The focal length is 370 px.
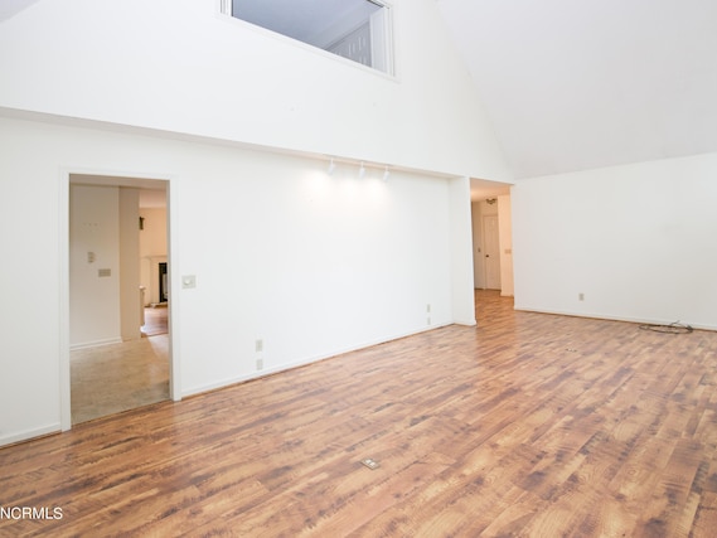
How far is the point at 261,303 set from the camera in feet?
12.9

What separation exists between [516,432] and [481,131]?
5131 millimetres

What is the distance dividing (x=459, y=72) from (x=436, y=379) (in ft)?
15.4

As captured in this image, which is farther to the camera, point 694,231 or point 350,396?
point 694,231

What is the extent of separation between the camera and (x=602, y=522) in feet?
5.90

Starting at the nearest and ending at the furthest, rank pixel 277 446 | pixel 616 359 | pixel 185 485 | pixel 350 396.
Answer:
pixel 185 485 < pixel 277 446 < pixel 350 396 < pixel 616 359

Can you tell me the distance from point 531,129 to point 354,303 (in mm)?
4221

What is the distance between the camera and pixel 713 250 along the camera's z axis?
537 centimetres

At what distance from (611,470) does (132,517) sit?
8.70 ft

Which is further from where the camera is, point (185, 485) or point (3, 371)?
point (3, 371)

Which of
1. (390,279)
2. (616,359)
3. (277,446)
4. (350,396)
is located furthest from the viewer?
(390,279)

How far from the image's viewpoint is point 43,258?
2763 millimetres

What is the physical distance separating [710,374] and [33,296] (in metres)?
6.03

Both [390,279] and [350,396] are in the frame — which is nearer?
[350,396]

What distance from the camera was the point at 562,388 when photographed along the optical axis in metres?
3.45

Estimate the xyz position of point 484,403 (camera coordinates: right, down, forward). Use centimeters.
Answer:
(106, 114, 316)

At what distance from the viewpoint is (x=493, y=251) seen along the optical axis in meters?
10.9

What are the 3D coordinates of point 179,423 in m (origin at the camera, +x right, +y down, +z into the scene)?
(-1.42, 1.22, 2.92)

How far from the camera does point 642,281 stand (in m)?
6.04

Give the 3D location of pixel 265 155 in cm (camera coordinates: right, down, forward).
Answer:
(-99, -121, 394)

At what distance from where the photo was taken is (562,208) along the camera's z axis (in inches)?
270

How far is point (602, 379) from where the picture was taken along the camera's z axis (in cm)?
366

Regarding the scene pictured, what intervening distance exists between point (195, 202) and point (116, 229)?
2.91 meters
